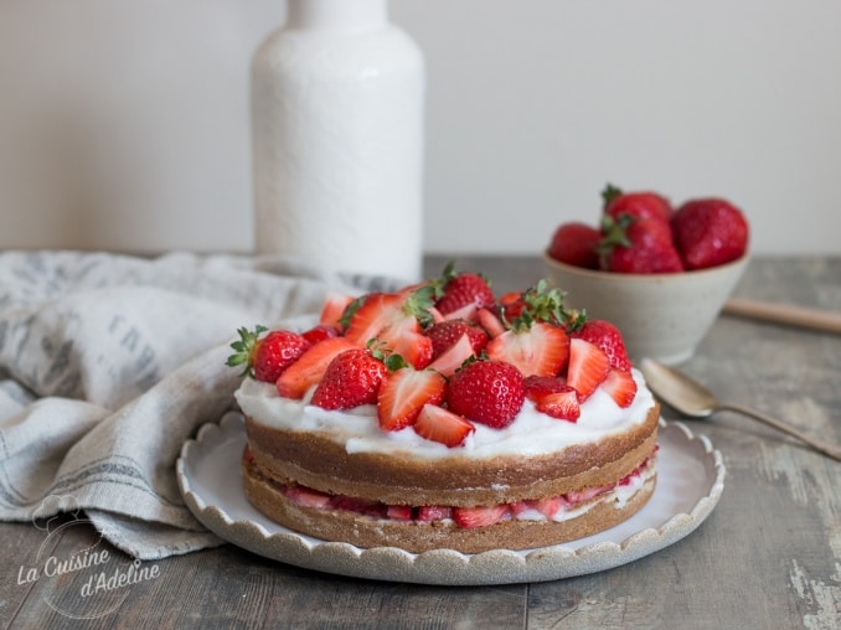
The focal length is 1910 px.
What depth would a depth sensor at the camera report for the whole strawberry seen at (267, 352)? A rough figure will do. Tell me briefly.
I'd say 97 cm.

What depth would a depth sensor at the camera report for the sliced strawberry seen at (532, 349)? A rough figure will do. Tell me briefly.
I'd say 95 cm.

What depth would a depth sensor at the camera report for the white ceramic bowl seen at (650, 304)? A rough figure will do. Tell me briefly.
I'd say 120 cm.

